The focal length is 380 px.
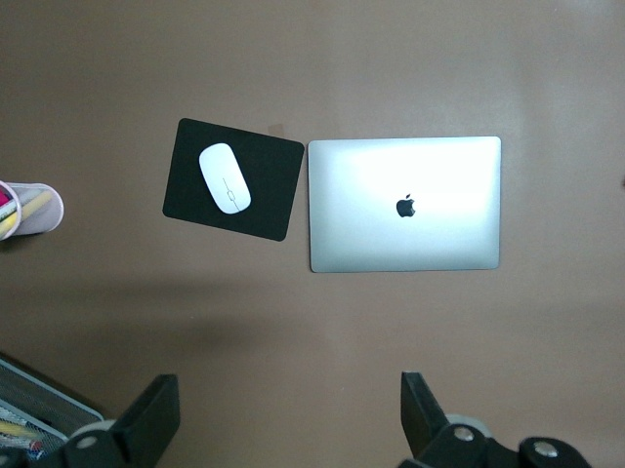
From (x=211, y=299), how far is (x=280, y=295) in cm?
11.6

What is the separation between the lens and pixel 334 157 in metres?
0.60

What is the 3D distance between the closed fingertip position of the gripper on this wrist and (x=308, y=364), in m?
0.49

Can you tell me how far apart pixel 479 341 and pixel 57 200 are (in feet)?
2.41

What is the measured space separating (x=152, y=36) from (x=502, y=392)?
814 millimetres

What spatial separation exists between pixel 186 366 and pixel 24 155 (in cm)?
43.8

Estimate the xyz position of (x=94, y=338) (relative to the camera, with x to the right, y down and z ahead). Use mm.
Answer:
(-378, 172, 641)

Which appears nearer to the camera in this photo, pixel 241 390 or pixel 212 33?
pixel 212 33

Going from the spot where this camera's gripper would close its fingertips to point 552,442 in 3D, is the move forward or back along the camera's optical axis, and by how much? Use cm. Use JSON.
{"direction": "back", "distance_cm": 6.7}

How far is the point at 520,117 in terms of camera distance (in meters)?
0.59

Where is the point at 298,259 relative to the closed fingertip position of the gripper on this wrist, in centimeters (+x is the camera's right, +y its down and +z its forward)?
(-1.8, -2.7, 45.5)

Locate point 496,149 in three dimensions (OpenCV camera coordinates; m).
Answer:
(0.284, -0.139, 0.590)

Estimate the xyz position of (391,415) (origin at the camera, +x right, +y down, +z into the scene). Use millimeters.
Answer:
(128, 302, 639)

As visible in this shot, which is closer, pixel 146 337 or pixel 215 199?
pixel 215 199

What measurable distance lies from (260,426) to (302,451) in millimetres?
85

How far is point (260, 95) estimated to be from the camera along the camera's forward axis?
0.60 metres

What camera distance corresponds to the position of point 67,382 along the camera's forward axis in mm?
649

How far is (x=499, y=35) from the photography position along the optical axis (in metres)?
0.58

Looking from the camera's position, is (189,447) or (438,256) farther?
(189,447)

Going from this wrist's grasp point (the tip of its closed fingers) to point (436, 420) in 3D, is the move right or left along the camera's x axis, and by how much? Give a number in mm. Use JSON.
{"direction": "right", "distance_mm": 47}

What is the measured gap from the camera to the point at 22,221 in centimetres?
55.0

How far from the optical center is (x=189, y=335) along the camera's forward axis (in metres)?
0.64

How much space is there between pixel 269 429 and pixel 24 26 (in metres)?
0.77

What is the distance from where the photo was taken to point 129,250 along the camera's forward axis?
626 mm

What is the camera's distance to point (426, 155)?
59.4 centimetres
